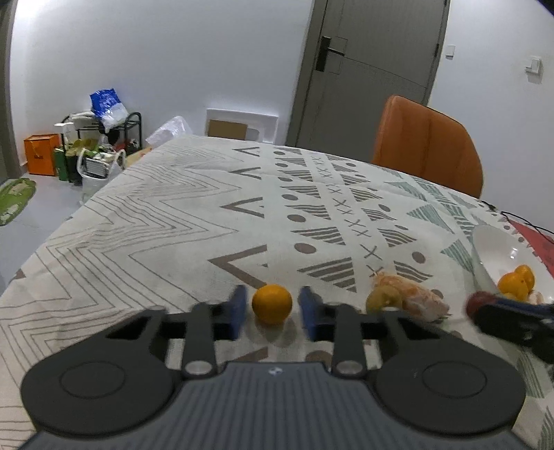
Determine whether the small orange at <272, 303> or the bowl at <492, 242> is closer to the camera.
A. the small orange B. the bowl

A

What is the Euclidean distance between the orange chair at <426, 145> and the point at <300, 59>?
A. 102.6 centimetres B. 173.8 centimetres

A

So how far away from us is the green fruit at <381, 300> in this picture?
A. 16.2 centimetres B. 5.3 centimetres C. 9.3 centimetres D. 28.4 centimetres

A

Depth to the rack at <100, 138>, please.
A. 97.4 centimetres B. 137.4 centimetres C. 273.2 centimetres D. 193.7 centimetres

B

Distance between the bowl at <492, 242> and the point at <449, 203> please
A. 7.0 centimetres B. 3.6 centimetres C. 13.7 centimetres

C

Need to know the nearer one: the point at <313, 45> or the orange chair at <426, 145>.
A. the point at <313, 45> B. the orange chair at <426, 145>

B

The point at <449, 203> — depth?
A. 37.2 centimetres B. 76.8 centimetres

A

